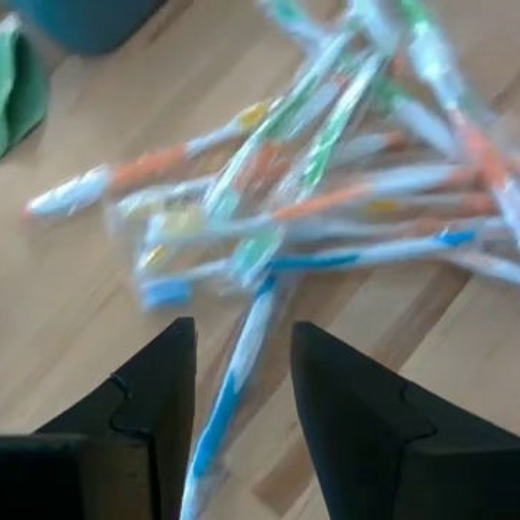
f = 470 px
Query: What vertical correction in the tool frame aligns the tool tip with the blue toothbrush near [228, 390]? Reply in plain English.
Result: Moving 9.9 cm down aligns it.
